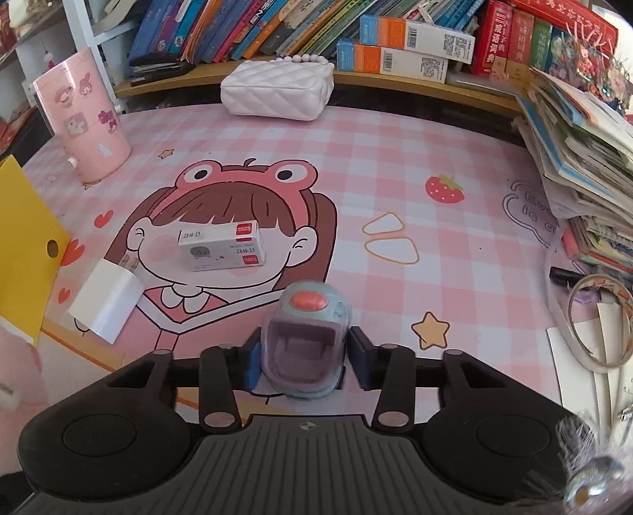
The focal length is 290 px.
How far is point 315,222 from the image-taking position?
0.222 metres

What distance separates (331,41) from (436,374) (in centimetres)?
42.7

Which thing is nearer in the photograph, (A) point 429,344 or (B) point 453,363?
(B) point 453,363

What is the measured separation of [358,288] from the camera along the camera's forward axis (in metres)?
0.188

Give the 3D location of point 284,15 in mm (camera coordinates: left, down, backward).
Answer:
(30, -360, -318)

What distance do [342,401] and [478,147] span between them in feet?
1.000

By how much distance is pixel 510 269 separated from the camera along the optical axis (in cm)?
18.6

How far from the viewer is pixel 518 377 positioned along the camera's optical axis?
5.53 inches

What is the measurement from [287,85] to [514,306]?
0.955ft

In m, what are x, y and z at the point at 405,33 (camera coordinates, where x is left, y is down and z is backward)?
(-0.120, -0.275, -0.260)

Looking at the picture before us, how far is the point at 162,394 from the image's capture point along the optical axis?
0.208ft

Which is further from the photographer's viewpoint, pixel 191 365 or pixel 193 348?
pixel 193 348

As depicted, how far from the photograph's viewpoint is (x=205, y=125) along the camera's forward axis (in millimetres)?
331

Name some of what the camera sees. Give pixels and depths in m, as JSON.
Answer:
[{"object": "pink cartoon desk mat", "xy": [376, 166], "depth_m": 0.258}, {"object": "white staple box", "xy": [222, 246], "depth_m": 0.183}, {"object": "pink cylinder", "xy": [85, 123], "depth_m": 0.231}, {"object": "orange button", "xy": [308, 302], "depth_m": 0.123}, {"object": "white charger plug", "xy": [108, 300], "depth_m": 0.162}, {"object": "white quilted purse", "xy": [276, 91], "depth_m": 0.276}]

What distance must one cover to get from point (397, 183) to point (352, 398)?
182 millimetres

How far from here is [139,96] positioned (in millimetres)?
415

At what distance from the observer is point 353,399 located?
5.79 inches

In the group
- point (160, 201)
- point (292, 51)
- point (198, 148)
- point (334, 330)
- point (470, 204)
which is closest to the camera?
point (334, 330)
